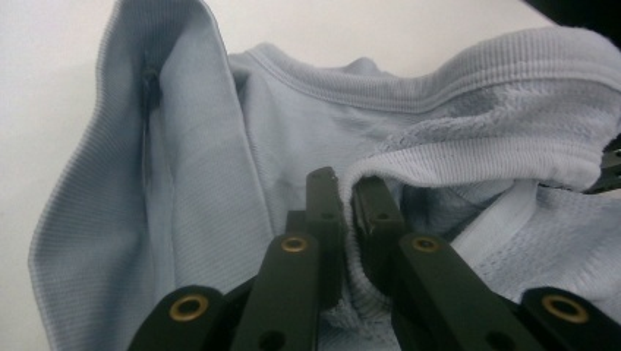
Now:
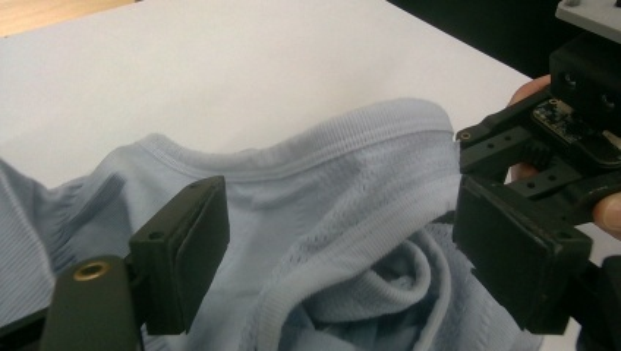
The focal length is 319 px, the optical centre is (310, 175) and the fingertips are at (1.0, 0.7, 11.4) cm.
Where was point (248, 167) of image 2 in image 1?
[379, 94]
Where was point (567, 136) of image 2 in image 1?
out of view
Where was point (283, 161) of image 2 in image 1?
[425, 95]
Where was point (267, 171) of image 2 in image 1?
[403, 103]
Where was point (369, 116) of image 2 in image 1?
[533, 43]
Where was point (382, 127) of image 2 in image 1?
[547, 61]
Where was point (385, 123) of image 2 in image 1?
[553, 57]
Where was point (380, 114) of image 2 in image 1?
[549, 44]
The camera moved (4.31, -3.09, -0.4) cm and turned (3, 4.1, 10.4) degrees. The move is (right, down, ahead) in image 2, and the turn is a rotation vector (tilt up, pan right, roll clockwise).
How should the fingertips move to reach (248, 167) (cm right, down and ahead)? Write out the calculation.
Same point in image 1: (379, 94)
Lens distortion: small
Without the rotation = (379, 94) rotated by (-3, -4.1, -10.4) degrees = (341, 104)
Shift in x = 341 − 248 = 93 px
Pixels from centre = 341 − 310 = 31 px
Depth = (focal length × move right − pixels from centre × move ahead) ÷ shift = (319 × 4.31 − 31 × (-0.4)) ÷ 93 = (1374.89 − (-12.4)) ÷ 93 = 1387.29 ÷ 93 = 14.9 cm
Right of the camera = (x − centre x) × depth ÷ focal length = (248 − 310) × 14.9 ÷ 319 = -2.9 cm
Down from the camera = (y − centre y) × depth ÷ focal length = (167 − 175) × 14.9 ÷ 319 = -0.4 cm
From the fingertips = (right, down, depth) − fingertips = (-2.9, -0.4, 14.9) − (1.0, 0.7, 11.4) = (-3.9, -1.1, 3.5) cm
Between the fingers? no
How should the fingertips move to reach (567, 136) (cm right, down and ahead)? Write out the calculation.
Same point in image 1: out of view, so can't triangulate
Estimated depth ≈ 15.5 cm
Right of the camera = (x − centre x) × depth ÷ focal length = (567 − 310) × 15.5 ÷ 319 = 12.5 cm
Down from the camera = (y − centre y) × depth ÷ focal length = (136 − 175) × 15.5 ÷ 319 = -1.9 cm
From the fingertips = (right, down, depth) − fingertips = (12.5, -1.9, 15.5) − (1.0, 0.7, 11.4) = (11.5, -2.6, 4.1) cm
Between the fingers? no
